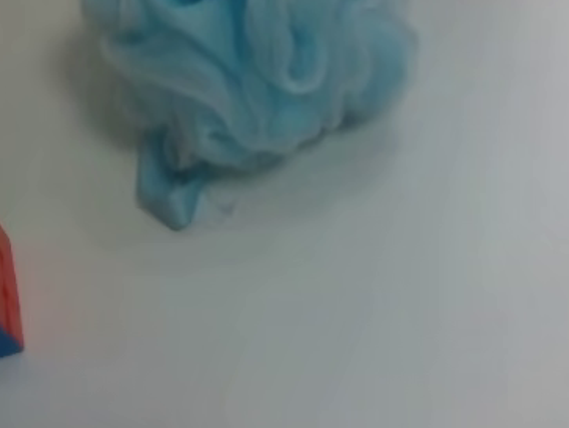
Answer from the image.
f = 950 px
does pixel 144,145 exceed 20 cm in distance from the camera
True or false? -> true
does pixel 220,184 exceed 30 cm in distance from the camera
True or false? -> true
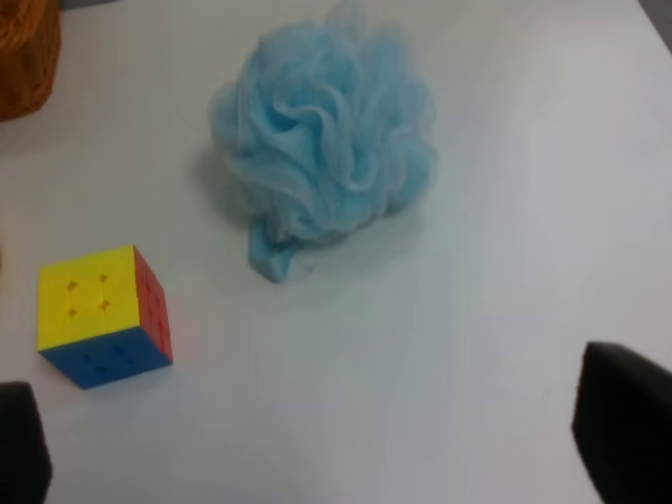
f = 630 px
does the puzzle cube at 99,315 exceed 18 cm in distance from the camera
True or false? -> true
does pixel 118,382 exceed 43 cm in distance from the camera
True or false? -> false
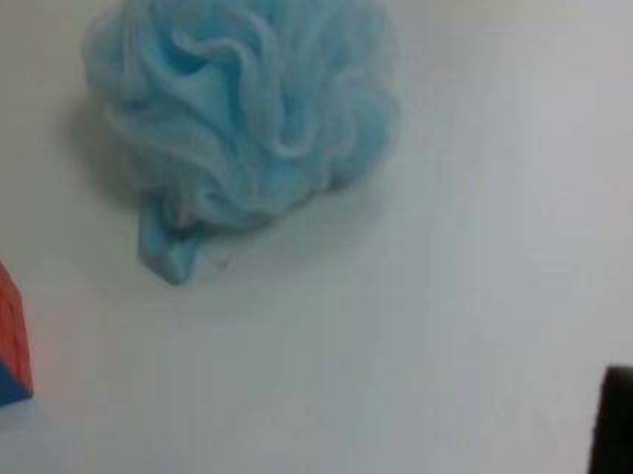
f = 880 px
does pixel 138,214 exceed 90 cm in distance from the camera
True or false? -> false
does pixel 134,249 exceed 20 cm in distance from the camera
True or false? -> true
